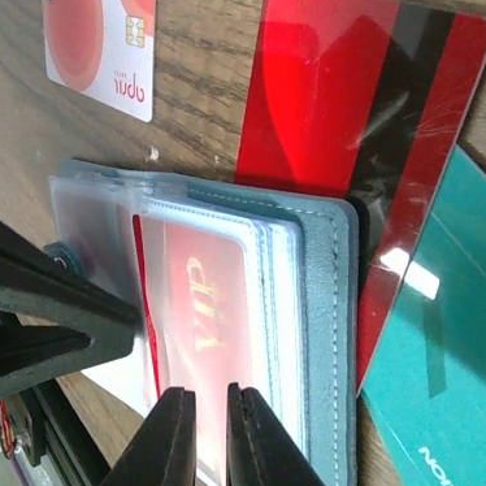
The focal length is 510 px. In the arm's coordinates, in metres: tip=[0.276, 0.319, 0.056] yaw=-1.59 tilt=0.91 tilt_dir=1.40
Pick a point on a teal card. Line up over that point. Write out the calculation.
Teal card: at (452, 404)
Going straight down, the gripper lands at: (330, 356)
Gap right in the image ≈ 0.025 m
Gap up in the image ≈ -0.001 m
Image right, in the arm's axes = (cos(yaw), sin(yaw)) = (cos(-1.59), sin(-1.59)) = (-0.019, -1.000)
Image up, in the arm's axes = (-sin(yaw), cos(yaw)) = (1.000, -0.019)
Move = gap right * image right + gap up * image up = 0.025 * (-0.019, -1.000) + (-0.001) * (1.000, -0.019) = (-0.001, -0.025) m
New position = tip + move = (0.276, 0.319) + (-0.001, -0.025) = (0.275, 0.294) m
Distance to move = sqrt((-0.001)^2 + (-0.025)^2) = 0.025 m
Lined up to begin with (within 0.02 m)? 0.025 >= 0.02, so no
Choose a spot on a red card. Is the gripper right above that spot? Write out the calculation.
Red card: at (361, 92)
Going straight down, the gripper lands at: (330, 356)
Gap right in the image ≈ -0.002 m
Gap up in the image ≈ 0.058 m
Image right, in the arm's axes = (cos(yaw), sin(yaw)) = (cos(-1.59), sin(-1.59)) = (-0.019, -1.000)
Image up, in the arm's axes = (-sin(yaw), cos(yaw)) = (1.000, -0.019)
Move = gap right * image right + gap up * image up = -0.002 * (-0.019, -1.000) + 0.058 * (1.000, -0.019) = (0.058, 0.001) m
New position = tip + move = (0.276, 0.319) + (0.058, 0.001) = (0.334, 0.320) m
Distance to move = sqrt(0.058^2 + 0.001^2) = 0.058 m
Lined up (within 0.02 m)? 0.058 >= 0.02, so no
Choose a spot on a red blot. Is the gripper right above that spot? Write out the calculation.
Red blot: at (78, 31)
Going straight down, the gripper lands at: (330, 356)
Gap right in the image ≈ -0.130 m
Gap up in the image ≈ 0.076 m
Image right, in the arm's axes = (cos(yaw), sin(yaw)) = (cos(-1.59), sin(-1.59)) = (-0.019, -1.000)
Image up, in the arm's axes = (-sin(yaw), cos(yaw)) = (1.000, -0.019)
Move = gap right * image right + gap up * image up = -0.130 * (-0.019, -1.000) + 0.076 * (1.000, -0.019) = (0.078, 0.129) m
New position = tip + move = (0.276, 0.319) + (0.078, 0.129) = (0.354, 0.448) m
Distance to move = sqrt(0.078^2 + 0.129^2) = 0.151 m
Lined up (within 0.02 m)? 0.151 >= 0.02, so no
